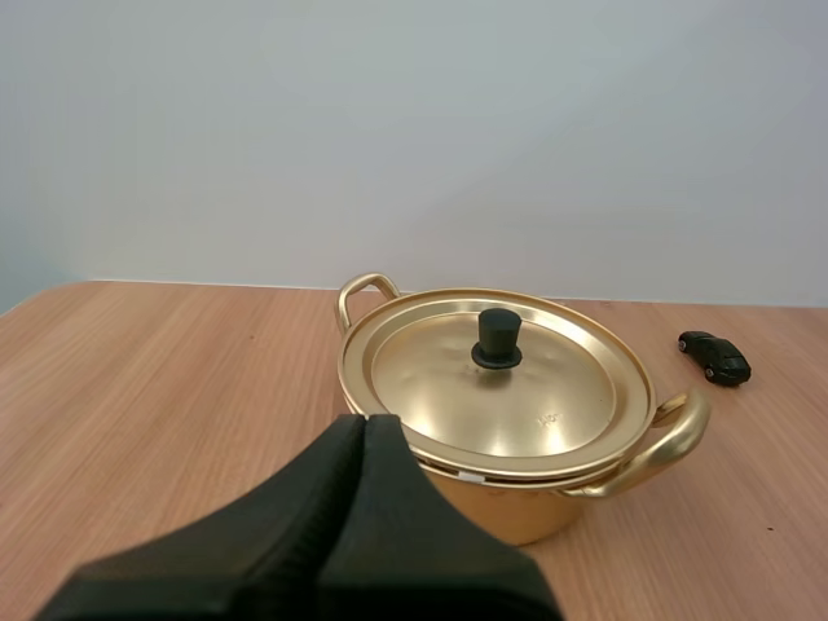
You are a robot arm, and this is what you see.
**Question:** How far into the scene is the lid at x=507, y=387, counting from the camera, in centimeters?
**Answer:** 25.6 cm

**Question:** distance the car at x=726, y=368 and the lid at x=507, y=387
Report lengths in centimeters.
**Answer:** 22.8 cm

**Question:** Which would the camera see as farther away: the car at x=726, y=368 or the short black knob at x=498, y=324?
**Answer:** the car

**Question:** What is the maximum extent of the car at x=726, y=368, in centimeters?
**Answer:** 5.9 cm

